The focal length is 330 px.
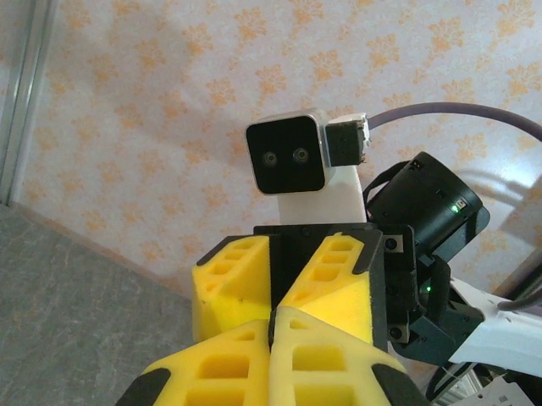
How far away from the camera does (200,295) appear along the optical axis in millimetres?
122

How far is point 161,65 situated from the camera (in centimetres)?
59.1

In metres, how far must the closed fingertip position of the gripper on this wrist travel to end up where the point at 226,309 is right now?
0.035

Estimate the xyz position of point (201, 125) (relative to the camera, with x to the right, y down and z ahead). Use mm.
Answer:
(-122, -146, 619)

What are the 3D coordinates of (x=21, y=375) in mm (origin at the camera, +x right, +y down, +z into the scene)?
(-325, 229, 438)

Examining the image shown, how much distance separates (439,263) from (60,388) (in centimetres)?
49.9

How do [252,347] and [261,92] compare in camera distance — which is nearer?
[252,347]

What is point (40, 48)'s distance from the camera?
59.3 centimetres

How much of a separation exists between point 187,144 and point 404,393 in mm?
623

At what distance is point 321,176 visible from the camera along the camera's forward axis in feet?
0.581

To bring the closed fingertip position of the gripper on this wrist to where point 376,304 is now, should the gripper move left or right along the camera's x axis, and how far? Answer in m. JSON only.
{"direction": "right", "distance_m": 0.038}

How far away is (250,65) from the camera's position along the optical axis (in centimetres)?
57.1

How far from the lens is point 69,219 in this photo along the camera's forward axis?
2.392 ft

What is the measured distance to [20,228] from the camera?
0.646m

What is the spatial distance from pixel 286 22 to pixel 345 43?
10.2 centimetres

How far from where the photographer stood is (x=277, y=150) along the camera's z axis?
182 mm

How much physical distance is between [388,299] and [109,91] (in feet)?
2.057

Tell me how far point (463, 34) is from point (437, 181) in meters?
0.421

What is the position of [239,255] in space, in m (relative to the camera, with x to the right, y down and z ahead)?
(-0.013, 0.024, 0.153)

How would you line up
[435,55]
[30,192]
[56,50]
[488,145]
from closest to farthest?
[435,55] < [488,145] < [56,50] < [30,192]

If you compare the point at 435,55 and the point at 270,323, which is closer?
the point at 270,323

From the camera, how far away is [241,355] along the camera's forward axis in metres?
0.070

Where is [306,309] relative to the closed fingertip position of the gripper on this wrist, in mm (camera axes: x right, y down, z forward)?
(11, -2, 9)

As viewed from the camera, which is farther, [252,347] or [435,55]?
[435,55]

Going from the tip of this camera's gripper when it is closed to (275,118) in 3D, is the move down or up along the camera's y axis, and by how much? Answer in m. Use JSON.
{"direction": "up", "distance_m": 0.080}

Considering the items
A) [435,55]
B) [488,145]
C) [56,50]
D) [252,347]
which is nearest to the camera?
[252,347]
